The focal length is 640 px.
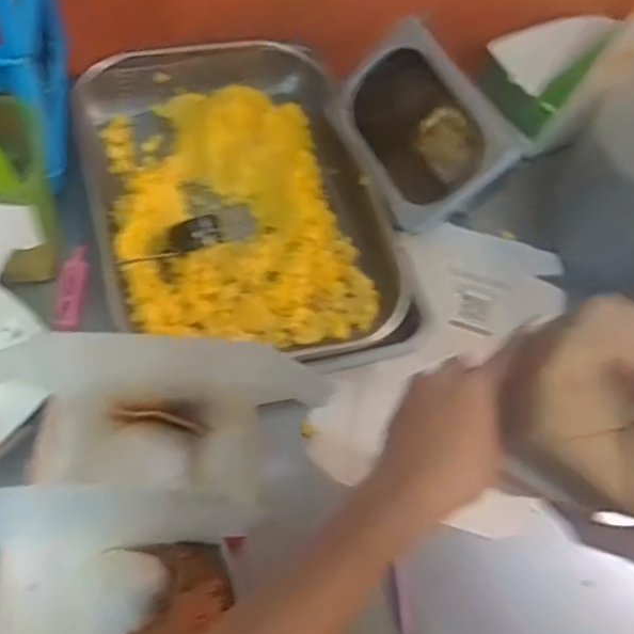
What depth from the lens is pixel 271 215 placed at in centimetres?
67.8

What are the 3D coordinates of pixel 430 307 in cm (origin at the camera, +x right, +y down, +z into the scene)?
(10.4, 0.0, 69.2)

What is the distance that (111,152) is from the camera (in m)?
0.679

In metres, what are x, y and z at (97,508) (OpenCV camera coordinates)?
(-0.183, 0.160, 0.482)

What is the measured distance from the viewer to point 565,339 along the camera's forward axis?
416 mm

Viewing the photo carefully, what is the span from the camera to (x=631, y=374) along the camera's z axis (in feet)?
1.317

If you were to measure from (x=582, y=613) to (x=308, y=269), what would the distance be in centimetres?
39.8

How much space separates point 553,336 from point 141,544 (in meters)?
0.337

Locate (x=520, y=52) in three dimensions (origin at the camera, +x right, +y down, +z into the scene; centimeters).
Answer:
(19.1, -25.8, 74.9)

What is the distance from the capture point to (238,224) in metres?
0.697

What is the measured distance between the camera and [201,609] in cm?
43.6

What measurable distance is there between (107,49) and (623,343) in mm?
660

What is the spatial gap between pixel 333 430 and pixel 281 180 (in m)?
0.255

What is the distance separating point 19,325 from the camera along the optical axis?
58.1 centimetres

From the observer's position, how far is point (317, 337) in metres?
0.620

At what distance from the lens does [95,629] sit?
0.450m
